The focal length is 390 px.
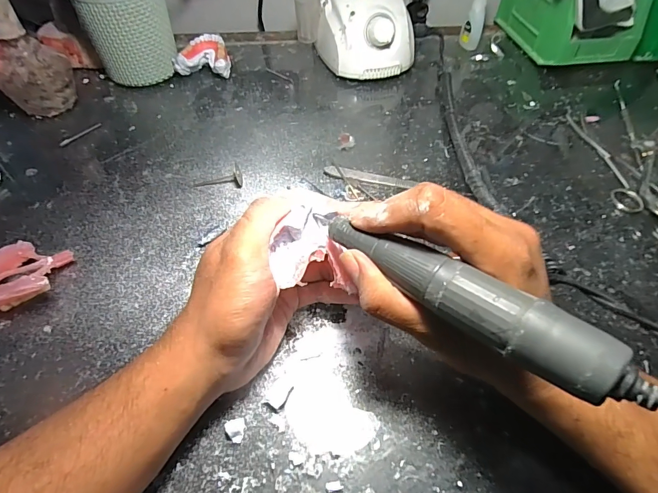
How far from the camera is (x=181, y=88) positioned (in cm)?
47.0

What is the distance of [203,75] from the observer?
0.489 m

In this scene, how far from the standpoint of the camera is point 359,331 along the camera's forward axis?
27.5 cm

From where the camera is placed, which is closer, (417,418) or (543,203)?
(417,418)

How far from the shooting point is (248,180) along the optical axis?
36.9 cm

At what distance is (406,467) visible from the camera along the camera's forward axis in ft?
0.741

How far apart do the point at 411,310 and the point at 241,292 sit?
3.43 inches

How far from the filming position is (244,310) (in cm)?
20.0

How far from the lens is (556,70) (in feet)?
1.675

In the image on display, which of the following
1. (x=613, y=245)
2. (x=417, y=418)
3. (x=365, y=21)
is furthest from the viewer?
(x=365, y=21)

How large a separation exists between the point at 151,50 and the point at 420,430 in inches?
18.42

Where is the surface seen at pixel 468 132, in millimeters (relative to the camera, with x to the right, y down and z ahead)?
(150, -123, 422)

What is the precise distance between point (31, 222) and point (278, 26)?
1.412 ft

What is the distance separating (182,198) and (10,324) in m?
0.159

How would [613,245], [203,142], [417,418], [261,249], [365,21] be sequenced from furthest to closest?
1. [365,21]
2. [203,142]
3. [613,245]
4. [417,418]
5. [261,249]

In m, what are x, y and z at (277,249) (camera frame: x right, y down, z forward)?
(-0.032, 0.002, 0.238)

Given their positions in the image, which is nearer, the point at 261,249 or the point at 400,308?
the point at 400,308

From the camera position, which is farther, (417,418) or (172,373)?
(417,418)

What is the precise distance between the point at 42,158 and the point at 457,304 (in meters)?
0.418

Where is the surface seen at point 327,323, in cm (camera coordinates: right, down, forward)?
(-0.1, 5.6, 27.9)

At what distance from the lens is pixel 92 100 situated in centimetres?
44.8

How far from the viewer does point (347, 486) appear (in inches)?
8.64

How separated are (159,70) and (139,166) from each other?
15.5cm
